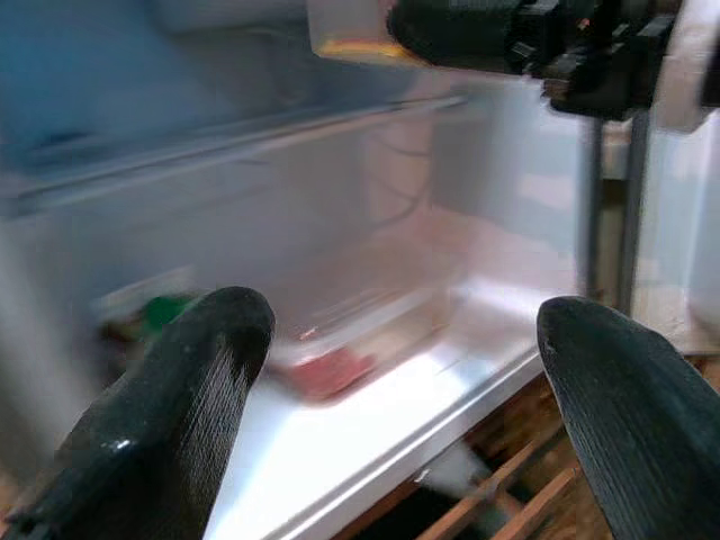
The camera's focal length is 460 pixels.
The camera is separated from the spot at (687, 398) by 2.4 inches.
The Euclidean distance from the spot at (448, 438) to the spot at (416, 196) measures 10.1 inches.
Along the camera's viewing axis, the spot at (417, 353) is 15.2 inches out.
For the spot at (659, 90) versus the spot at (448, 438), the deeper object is the spot at (448, 438).
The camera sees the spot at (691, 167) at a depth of 11.8 inches.
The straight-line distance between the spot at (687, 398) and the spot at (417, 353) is 13.0 inches.
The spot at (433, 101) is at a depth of 16.9 inches.
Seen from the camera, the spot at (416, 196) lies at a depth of 19.4 inches.
